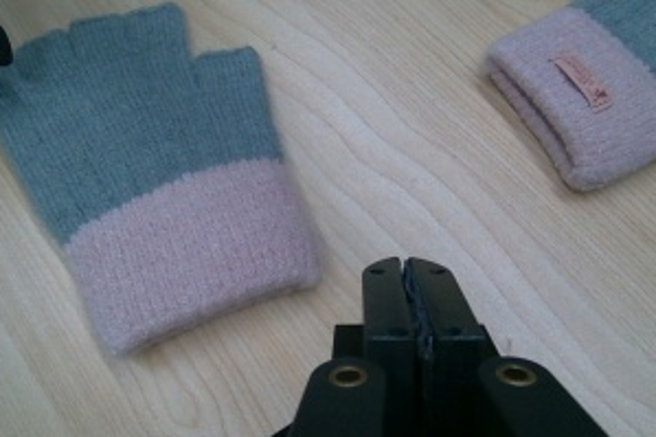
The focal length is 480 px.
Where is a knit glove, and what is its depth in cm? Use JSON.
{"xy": [137, 132], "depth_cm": 18.7}
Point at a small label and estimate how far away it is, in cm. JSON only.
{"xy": [575, 71], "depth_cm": 19.8}
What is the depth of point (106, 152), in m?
0.185
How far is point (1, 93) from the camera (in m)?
0.195
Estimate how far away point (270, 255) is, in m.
0.167
